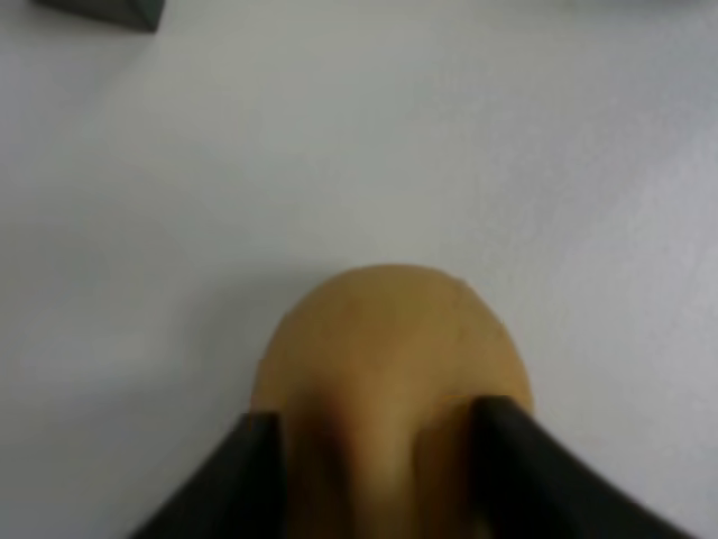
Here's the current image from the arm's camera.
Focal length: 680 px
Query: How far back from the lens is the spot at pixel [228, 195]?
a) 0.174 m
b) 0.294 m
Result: a
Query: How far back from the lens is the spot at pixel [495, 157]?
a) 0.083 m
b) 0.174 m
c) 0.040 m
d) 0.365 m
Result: b
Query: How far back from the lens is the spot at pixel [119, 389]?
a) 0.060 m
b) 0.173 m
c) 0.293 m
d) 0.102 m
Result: b
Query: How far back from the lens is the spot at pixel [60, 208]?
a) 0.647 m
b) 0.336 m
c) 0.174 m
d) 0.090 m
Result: c
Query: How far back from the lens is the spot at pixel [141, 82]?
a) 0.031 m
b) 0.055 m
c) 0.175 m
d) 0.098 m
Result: c
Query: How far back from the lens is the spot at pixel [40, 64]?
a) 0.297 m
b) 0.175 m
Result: b
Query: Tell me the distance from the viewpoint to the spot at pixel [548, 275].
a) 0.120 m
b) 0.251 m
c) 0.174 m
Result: c
